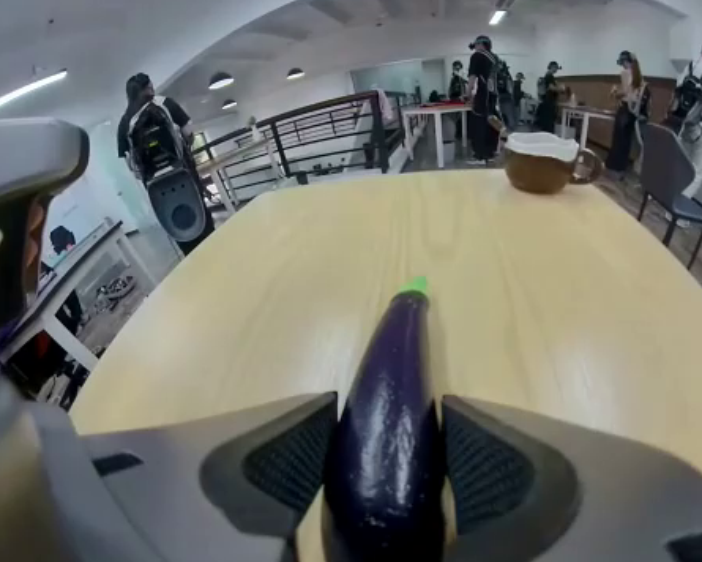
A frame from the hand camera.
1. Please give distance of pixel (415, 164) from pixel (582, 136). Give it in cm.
roughly 263 centimeters
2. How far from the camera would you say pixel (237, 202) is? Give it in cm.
roughly 364 centimeters
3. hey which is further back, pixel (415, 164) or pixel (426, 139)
pixel (426, 139)
